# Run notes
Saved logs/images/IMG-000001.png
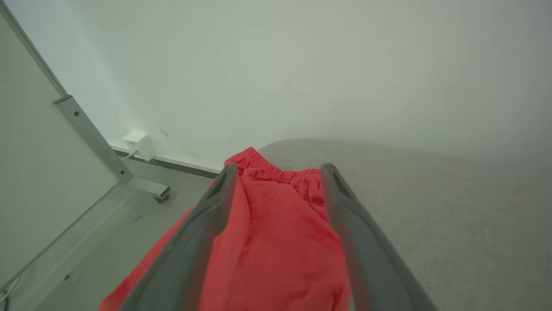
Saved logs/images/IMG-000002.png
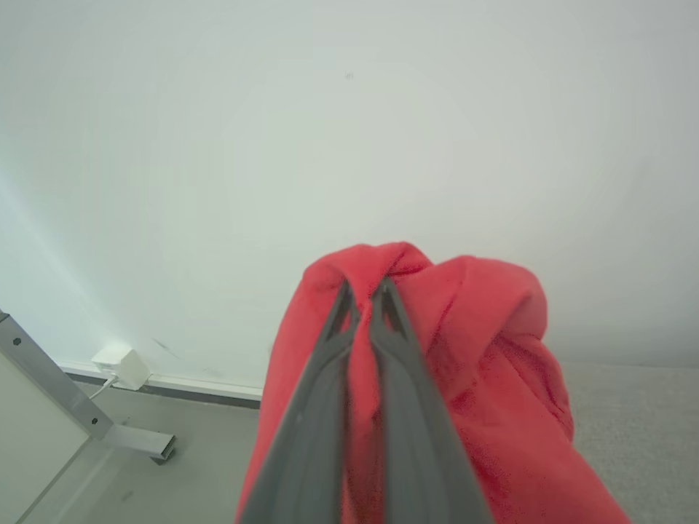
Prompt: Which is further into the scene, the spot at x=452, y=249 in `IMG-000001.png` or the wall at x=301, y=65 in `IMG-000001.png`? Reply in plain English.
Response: The farther one is the wall at x=301, y=65 in `IMG-000001.png`.

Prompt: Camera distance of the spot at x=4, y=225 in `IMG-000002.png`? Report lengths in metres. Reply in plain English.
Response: I'd say 0.63 meters.

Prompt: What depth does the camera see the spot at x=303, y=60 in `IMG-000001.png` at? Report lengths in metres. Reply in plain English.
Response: Looks like 0.38 meters.

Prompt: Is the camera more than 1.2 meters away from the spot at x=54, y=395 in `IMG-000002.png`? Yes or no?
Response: No

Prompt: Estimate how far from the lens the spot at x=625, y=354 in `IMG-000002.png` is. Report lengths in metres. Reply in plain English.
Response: Its depth is about 0.40 meters.

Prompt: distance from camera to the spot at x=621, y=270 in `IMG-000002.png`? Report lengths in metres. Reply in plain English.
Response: Its depth is about 0.35 meters.

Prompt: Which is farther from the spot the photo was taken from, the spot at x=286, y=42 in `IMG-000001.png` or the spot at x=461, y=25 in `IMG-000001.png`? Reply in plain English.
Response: It's the spot at x=286, y=42 in `IMG-000001.png`.

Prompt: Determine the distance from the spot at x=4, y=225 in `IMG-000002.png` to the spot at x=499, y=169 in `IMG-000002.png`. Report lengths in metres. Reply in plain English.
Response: My estimate is 0.83 meters.

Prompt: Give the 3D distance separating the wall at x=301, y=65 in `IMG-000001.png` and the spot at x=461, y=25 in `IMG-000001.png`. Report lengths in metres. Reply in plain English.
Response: Approximately 0.24 meters.

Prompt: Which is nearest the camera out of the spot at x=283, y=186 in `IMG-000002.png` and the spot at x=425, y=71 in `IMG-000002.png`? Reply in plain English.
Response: the spot at x=425, y=71 in `IMG-000002.png`

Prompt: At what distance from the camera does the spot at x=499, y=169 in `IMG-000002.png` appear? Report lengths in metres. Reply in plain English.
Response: Depth: 0.35 meters.

